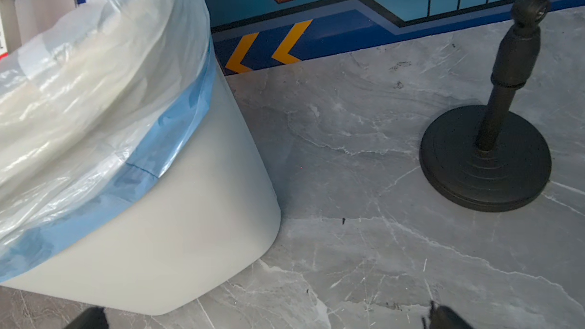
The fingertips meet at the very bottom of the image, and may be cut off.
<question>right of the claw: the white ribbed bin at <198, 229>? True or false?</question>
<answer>false</answer>
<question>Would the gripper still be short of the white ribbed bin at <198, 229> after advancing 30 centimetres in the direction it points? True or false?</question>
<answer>false</answer>
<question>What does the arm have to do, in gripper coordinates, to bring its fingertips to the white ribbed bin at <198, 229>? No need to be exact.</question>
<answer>5 centimetres to the left, 8 centimetres down, 13 centimetres forward</answer>
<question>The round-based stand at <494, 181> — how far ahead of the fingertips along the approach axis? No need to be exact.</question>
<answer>20 centimetres</answer>
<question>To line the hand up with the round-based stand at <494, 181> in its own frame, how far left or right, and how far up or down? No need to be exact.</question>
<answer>22 centimetres to the right, 9 centimetres down</answer>
